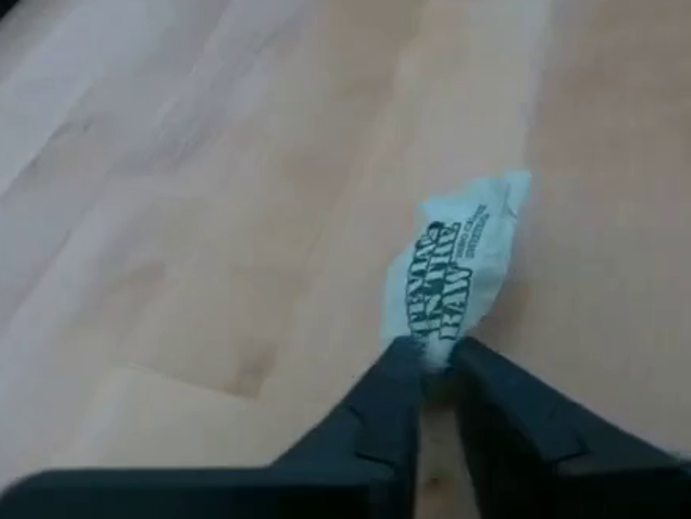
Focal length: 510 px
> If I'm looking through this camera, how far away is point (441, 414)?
10.1 centimetres
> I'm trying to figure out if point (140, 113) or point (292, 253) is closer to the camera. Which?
point (292, 253)
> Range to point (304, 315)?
12.6 centimetres
